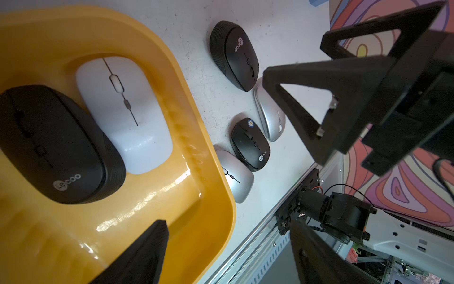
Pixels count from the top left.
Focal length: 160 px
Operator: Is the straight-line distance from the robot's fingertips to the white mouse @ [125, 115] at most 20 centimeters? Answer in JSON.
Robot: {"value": true}
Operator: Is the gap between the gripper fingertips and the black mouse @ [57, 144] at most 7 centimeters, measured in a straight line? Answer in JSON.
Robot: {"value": false}
